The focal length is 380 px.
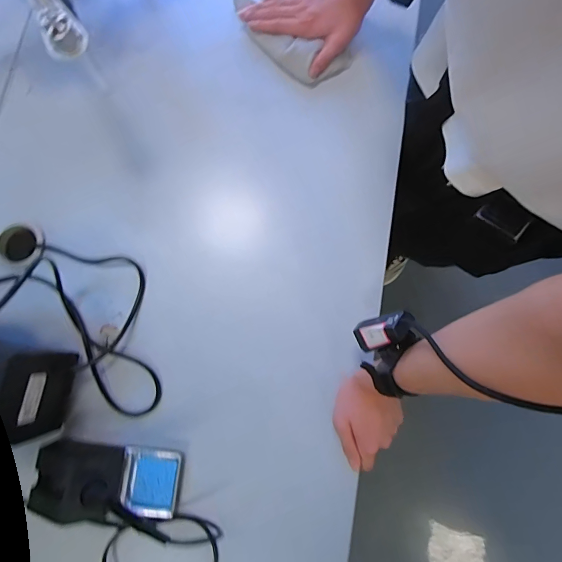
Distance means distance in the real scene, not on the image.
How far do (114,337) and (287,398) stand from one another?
24.4 cm

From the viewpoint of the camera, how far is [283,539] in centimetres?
45.2

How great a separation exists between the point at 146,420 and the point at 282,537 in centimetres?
21.7

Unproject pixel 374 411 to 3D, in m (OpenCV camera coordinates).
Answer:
(0.112, 0.156, 0.454)

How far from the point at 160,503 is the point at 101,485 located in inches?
2.82

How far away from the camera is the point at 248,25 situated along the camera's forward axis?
0.566 metres

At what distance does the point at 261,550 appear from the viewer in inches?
17.62

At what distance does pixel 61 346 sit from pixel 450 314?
0.840m

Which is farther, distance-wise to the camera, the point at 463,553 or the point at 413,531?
the point at 413,531

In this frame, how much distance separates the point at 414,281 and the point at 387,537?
2.884 ft

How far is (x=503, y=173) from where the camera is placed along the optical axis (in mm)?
334

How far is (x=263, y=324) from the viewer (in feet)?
1.808

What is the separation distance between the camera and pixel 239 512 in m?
0.465

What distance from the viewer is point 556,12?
0.689ft

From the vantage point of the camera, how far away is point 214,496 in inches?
18.39

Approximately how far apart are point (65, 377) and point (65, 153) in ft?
1.013

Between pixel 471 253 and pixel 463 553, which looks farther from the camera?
pixel 463 553

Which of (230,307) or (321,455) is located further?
(230,307)

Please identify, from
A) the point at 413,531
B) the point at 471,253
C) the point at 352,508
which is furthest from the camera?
the point at 413,531

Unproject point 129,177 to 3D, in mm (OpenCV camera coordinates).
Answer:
(-219, -150, 550)

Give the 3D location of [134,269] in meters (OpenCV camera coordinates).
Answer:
(-0.201, -0.016, 0.520)

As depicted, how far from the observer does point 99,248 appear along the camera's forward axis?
0.519 metres

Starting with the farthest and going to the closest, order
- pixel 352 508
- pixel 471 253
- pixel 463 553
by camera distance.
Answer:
pixel 463 553 > pixel 471 253 > pixel 352 508
